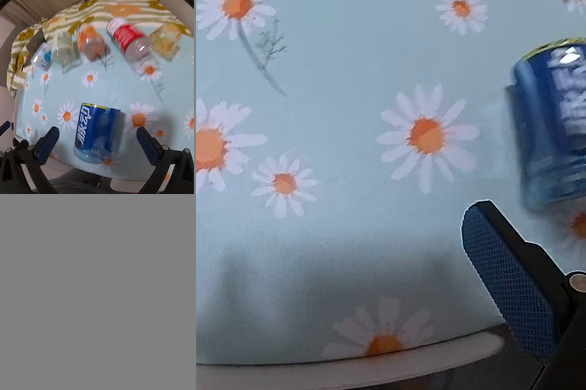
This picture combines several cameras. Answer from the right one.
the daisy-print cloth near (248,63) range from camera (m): 0.213
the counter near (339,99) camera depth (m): 0.221
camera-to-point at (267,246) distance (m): 0.202
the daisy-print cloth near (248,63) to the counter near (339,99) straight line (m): 0.064
